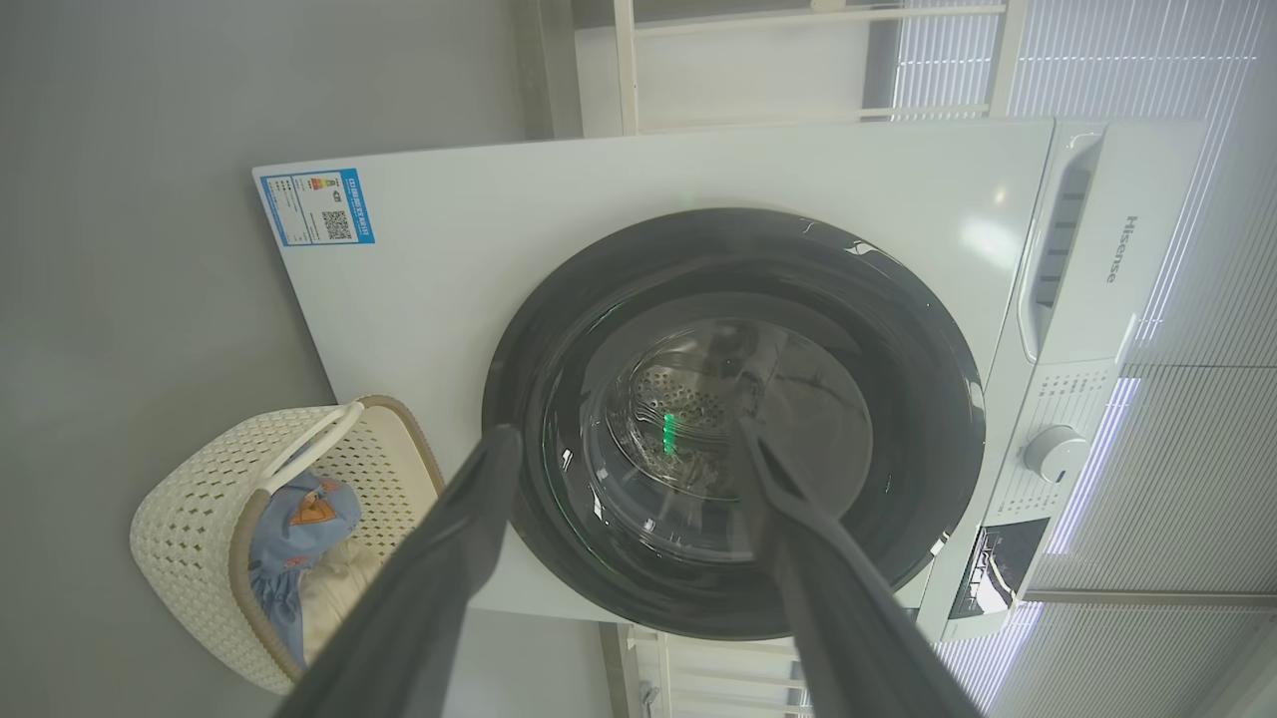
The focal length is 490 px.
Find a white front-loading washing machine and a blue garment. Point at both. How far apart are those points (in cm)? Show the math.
White front-loading washing machine: pixel (552, 287), depth ≈ 42.8 cm
Blue garment: pixel (294, 535), depth ≈ 43.9 cm
Difference in the image plane ≈ 32.5 cm
Depth difference = 43.9 - 42.8 = 1.1 cm
Distance = √(difference in the image plane² + depth difference²) = √(32.5² + 1.1²) = 32.5 cm
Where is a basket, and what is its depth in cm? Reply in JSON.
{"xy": [197, 517], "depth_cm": 35.6}
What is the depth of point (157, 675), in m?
0.39
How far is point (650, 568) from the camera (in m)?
0.57
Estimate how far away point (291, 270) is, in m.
0.47
